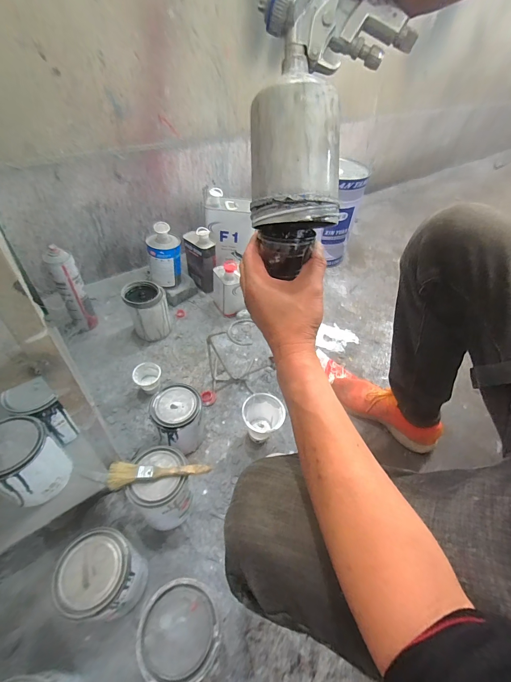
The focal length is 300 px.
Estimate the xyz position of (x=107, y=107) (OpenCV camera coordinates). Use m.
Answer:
(-0.378, -0.598, 0.779)

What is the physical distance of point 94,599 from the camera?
41.7 centimetres

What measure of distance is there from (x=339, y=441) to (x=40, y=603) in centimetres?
62.4

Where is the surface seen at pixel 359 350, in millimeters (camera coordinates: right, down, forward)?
(335, 29, 977)

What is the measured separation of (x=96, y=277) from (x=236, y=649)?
103.1 centimetres

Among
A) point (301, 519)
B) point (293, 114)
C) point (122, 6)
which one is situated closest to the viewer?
point (293, 114)

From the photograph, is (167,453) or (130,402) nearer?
(167,453)

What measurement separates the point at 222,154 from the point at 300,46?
0.87 meters

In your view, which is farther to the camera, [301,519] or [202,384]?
[202,384]

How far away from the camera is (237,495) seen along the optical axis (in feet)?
1.12

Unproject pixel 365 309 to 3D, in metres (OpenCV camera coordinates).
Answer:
(0.403, -0.115, 1.113)

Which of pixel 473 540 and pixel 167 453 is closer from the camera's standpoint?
pixel 473 540

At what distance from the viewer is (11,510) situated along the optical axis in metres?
0.53

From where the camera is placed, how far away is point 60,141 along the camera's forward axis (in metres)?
0.75

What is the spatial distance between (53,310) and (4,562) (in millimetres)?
643

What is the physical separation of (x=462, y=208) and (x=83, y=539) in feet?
2.46

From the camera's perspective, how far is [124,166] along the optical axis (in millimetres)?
883

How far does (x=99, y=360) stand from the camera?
2.829 feet

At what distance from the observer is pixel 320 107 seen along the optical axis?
0.861 feet

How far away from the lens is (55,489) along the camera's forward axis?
0.55 m

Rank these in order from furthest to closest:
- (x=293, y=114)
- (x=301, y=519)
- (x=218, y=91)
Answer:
(x=218, y=91) → (x=301, y=519) → (x=293, y=114)

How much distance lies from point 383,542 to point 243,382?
0.63m

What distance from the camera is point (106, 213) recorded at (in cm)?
92.6
